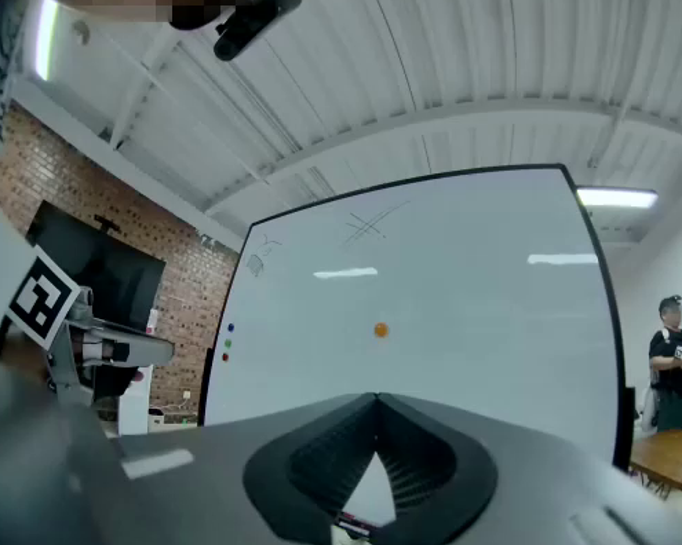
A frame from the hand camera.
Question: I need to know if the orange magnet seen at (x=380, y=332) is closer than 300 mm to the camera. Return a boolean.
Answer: False

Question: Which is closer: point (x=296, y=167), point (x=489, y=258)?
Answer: Point (x=489, y=258)

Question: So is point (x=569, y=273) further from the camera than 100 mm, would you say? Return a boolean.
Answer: True

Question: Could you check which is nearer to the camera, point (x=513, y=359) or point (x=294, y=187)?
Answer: Point (x=513, y=359)

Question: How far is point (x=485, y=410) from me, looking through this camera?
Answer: 260 mm

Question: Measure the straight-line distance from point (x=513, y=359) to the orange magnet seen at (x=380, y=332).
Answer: 272 mm

